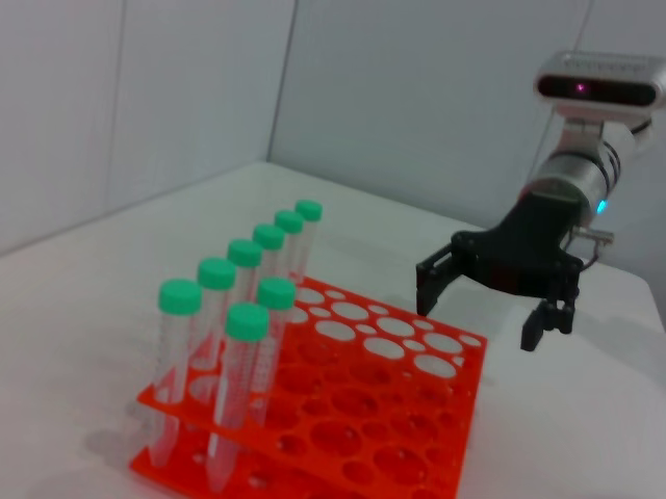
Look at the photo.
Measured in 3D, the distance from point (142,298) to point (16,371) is thirteen centimetres.
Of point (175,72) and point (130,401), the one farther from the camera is point (175,72).
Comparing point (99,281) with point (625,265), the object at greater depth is point (625,265).
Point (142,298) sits fifty-two centimetres from the camera.
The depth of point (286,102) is ninety-six centimetres.
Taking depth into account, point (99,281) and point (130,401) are sixteen centimetres apart.
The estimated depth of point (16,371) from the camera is forty-one centimetres.
